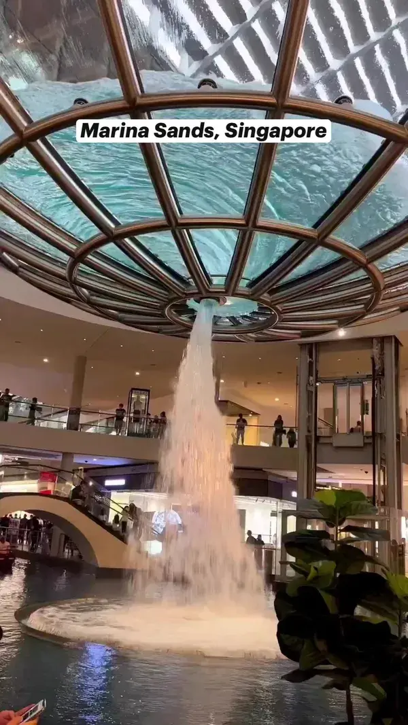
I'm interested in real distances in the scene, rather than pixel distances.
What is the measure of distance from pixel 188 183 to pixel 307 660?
225 inches

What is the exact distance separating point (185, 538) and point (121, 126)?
10485 mm

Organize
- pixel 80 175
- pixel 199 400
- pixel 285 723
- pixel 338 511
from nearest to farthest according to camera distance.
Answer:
pixel 338 511
pixel 285 723
pixel 80 175
pixel 199 400

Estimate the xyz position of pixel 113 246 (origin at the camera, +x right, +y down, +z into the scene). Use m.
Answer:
(-1.42, -1.82, 9.04)

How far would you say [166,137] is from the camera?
5625 millimetres

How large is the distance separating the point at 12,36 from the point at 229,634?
25.9 ft

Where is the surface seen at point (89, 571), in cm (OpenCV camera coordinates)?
(-375, 685, 1891)

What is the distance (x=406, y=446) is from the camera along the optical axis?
2050cm

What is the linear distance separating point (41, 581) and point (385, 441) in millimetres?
11819

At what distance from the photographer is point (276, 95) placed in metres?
5.04

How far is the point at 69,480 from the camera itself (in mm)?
19484

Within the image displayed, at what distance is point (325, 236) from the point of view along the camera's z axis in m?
7.39

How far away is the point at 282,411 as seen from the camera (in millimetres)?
37500

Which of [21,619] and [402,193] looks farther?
[21,619]

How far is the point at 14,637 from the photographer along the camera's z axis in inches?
294

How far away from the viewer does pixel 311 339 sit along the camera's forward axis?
15.8 metres

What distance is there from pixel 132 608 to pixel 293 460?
13175mm

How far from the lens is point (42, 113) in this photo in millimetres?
5914

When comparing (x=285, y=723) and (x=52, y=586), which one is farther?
(x=52, y=586)

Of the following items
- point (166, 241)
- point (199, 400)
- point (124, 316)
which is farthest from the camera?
point (199, 400)

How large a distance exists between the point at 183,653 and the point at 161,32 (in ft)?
22.0

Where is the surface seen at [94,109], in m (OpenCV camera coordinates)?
(-1.00, -2.33, 5.32)

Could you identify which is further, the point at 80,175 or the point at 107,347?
the point at 107,347
